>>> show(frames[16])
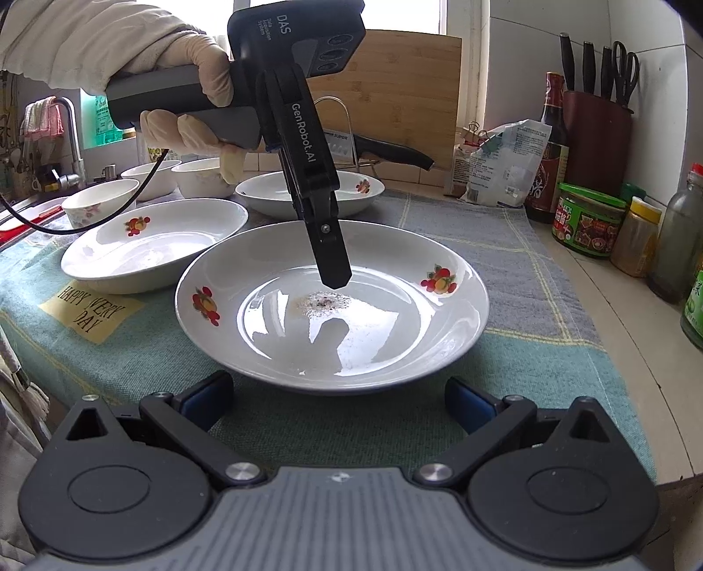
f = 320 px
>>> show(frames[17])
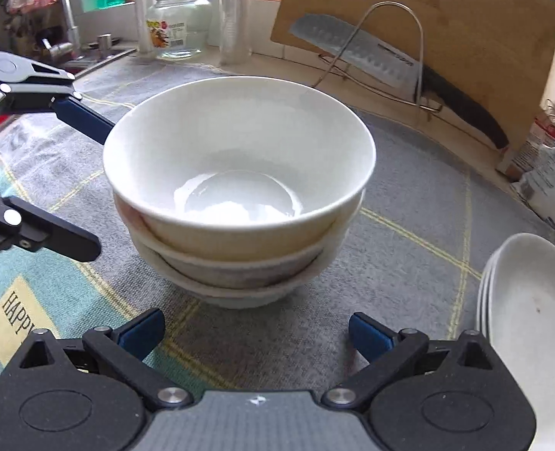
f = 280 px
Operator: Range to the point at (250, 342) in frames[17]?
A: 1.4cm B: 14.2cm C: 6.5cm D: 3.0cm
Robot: B
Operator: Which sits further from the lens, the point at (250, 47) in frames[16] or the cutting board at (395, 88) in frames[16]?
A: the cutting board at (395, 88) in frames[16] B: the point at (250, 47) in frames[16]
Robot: A
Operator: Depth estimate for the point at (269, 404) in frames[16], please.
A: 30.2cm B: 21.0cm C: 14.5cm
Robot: C
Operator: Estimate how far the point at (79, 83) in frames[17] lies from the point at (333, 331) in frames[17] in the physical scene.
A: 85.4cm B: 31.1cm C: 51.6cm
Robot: C
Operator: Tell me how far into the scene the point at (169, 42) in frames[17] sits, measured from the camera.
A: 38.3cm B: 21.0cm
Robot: A
